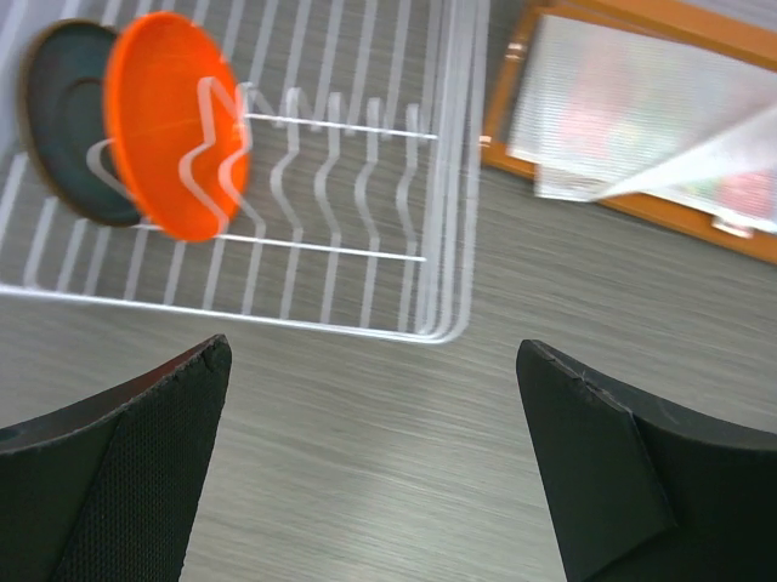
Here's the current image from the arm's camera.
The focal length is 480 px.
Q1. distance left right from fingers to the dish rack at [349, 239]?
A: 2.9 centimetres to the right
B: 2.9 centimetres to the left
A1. B

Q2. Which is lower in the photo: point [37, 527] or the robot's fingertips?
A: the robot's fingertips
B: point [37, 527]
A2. B

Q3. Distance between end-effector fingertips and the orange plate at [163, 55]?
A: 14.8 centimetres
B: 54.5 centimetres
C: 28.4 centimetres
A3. C

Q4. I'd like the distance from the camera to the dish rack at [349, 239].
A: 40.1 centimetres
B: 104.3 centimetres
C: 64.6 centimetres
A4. A

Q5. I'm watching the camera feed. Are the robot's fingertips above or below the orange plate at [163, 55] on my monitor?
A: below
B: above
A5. A

